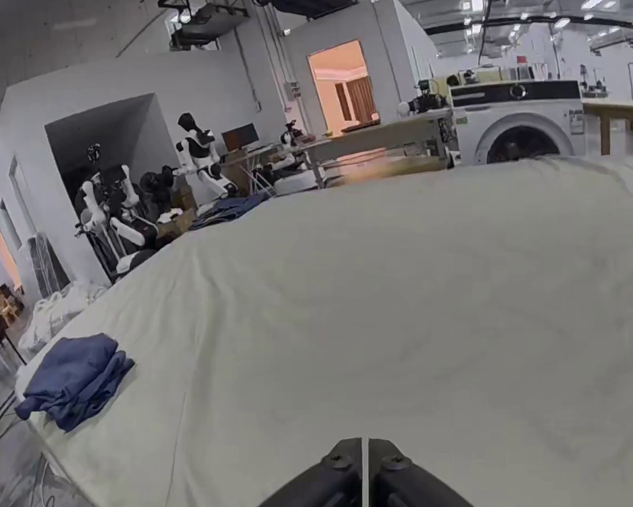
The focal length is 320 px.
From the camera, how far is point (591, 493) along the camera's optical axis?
106 millimetres

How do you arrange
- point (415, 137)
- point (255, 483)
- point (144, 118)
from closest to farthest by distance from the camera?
point (255, 483)
point (415, 137)
point (144, 118)

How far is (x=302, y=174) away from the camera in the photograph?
404.9cm

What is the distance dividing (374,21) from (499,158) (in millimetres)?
5551

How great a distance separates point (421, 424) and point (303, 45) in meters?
7.072

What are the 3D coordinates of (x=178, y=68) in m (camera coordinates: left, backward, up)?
(2.463, -4.722, 3.230)

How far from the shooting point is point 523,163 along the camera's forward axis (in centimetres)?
81.8

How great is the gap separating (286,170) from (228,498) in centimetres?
409.2

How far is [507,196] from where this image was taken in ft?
1.922

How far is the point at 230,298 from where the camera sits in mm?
538

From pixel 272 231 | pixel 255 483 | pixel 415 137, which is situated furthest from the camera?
pixel 415 137

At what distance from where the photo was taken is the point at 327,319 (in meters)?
0.389

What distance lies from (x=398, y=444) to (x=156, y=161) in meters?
5.749

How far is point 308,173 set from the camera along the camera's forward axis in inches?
159.35

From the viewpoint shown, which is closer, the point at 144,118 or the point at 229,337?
the point at 229,337

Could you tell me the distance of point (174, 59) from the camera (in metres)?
4.637

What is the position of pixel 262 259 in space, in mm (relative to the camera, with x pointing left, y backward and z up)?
(112, -662, -11)

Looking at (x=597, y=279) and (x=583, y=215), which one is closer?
(x=597, y=279)

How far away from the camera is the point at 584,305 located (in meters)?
0.253

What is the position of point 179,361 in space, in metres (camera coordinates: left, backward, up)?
(0.199, -0.414, -0.146)

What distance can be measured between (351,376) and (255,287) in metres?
0.299

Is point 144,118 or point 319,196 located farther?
point 144,118

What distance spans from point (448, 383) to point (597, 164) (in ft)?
2.809
